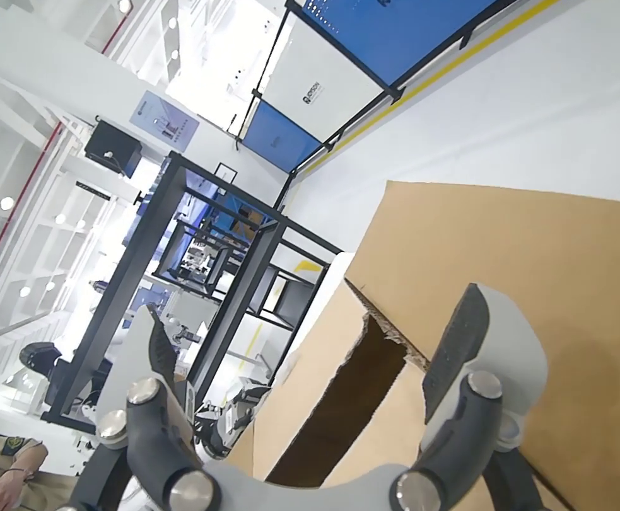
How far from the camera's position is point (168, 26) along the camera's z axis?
440.2cm

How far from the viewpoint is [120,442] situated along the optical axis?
0.243 ft

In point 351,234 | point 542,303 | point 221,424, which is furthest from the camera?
point 351,234

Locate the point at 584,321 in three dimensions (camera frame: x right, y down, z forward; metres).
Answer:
(0.119, 0.029, 0.122)

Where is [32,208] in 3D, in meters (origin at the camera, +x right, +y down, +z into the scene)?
(-3.836, -0.626, 4.169)

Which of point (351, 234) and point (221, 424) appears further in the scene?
point (351, 234)

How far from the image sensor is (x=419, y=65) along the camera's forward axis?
7.963 feet

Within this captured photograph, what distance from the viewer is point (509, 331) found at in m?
0.078

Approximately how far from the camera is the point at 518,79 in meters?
1.467

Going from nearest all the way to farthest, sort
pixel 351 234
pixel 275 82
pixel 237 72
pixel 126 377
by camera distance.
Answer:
1. pixel 126 377
2. pixel 351 234
3. pixel 275 82
4. pixel 237 72

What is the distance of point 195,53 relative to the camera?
4376 millimetres

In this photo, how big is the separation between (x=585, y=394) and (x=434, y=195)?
182mm

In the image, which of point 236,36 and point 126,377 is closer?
point 126,377

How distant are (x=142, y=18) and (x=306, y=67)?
2.819 meters

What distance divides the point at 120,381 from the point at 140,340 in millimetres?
14

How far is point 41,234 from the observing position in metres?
4.517

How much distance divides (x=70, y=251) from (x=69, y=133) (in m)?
1.748

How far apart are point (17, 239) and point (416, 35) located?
531.9cm

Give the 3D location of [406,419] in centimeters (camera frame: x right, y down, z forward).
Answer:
(5.9, 10.4, 18.0)

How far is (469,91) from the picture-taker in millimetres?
1801

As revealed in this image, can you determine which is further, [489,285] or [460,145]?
[460,145]

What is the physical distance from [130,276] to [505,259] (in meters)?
0.966

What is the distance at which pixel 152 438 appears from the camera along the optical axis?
0.216 ft
